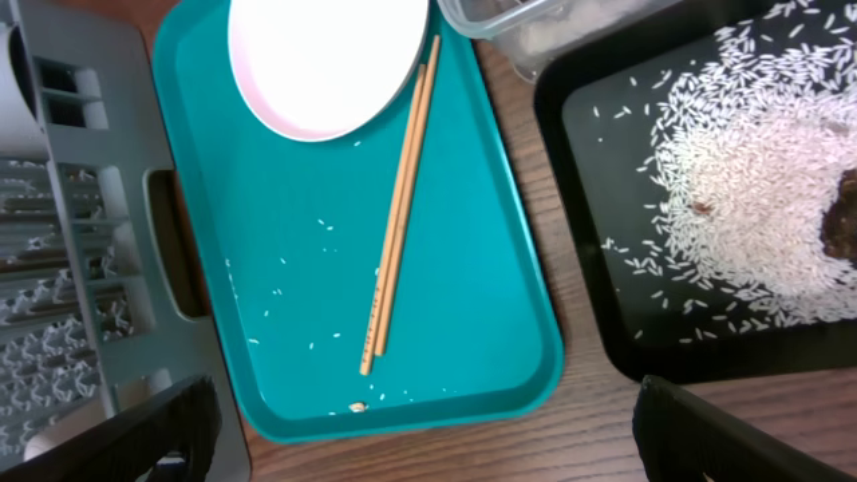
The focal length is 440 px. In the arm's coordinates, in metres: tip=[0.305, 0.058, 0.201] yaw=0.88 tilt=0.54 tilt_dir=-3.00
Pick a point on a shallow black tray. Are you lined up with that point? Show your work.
Shallow black tray: pixel (784, 350)
Spot straight below the gripper: (556, 271)
Error right in the image: about 0.120 m
Error up in the image: about -0.033 m
Image right, in the arm's axes = (cos(yaw), sin(yaw)) = (cos(0.88), sin(0.88)) = (0.637, 0.771)
Image up, in the arm's axes = (-sin(yaw), cos(yaw)) = (-0.771, 0.637)
Move = error right * image right + error up * image up = 0.120 * (0.637, 0.771) + (-0.033) * (-0.771, 0.637) = (0.102, 0.071) m
Goal = tip + move = (0.305, 0.058) + (0.102, 0.071) = (0.407, 0.129) m
Length of the move = sqrt(0.102^2 + 0.071^2) = 0.124 m
Lined up (within 0.02 m)? 0.124 >= 0.02, so no
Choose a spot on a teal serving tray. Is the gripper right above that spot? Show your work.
Teal serving tray: pixel (287, 198)
Spot straight below the gripper: (556, 271)
Error right in the image: about -0.225 m
Error up in the image: about 0.048 m
Image right, in the arm's axes = (cos(yaw), sin(yaw)) = (cos(0.88), sin(0.88)) = (0.637, 0.771)
Image up, in the arm's axes = (-sin(yaw), cos(yaw)) = (-0.771, 0.637)
Move = error right * image right + error up * image up = -0.225 * (0.637, 0.771) + 0.048 * (-0.771, 0.637) = (-0.180, -0.143) m
Goal = tip + move = (0.305, 0.058) + (-0.180, -0.143) = (0.125, -0.085) m
Length of the move = sqrt((-0.180)^2 + (-0.143)^2) = 0.230 m
Lined up (within 0.02 m)? 0.230 >= 0.02, so no
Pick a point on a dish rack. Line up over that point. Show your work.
Dish rack: pixel (99, 336)
Spot straight below the gripper: (556, 271)
Error right in the image: about -0.339 m
Error up in the image: about -0.064 m
Image right, in the arm's axes = (cos(yaw), sin(yaw)) = (cos(0.88), sin(0.88)) = (0.637, 0.771)
Image up, in the arm's axes = (-sin(yaw), cos(yaw)) = (-0.771, 0.637)
Move = error right * image right + error up * image up = -0.339 * (0.637, 0.771) + (-0.064) * (-0.771, 0.637) = (-0.167, -0.302) m
Goal = tip + move = (0.305, 0.058) + (-0.167, -0.302) = (0.138, -0.244) m
Length of the move = sqrt((-0.167)^2 + (-0.302)^2) = 0.345 m
Lined up before the move (within 0.02 m)? 0.345 >= 0.02, so no
